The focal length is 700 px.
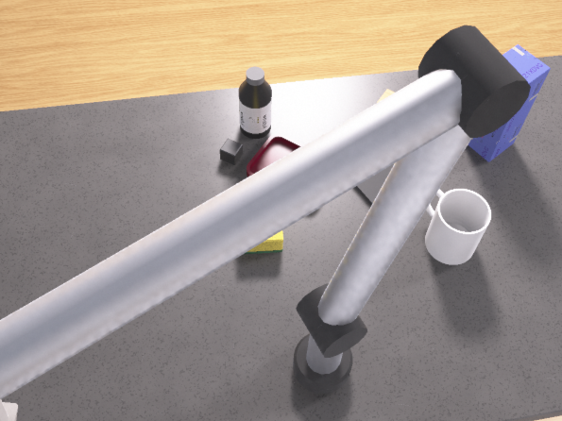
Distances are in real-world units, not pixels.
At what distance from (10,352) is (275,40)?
2.28 m

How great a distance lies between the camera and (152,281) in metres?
0.51

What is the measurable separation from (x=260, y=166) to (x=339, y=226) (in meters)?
0.17

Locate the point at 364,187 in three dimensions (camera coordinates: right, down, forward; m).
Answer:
(0.140, -0.039, 1.169)

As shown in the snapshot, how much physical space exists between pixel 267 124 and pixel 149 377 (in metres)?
0.47

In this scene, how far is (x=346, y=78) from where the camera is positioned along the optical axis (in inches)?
51.79

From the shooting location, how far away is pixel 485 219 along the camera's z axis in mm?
1063

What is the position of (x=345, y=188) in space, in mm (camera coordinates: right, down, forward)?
(50, -17, 543)

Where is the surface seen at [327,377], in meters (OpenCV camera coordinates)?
(0.064, 0.230, 0.963)

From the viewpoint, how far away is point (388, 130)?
0.54 m

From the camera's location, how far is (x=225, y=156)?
1187 millimetres

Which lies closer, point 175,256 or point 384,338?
point 175,256

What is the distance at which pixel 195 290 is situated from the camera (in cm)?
106.9

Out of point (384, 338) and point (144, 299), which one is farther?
point (384, 338)

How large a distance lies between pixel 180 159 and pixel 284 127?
193 mm

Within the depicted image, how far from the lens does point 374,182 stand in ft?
3.85

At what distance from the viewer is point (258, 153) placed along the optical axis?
119.5 cm

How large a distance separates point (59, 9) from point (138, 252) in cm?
243.3

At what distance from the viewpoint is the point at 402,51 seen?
2627 mm

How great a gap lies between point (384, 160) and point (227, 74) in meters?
2.06
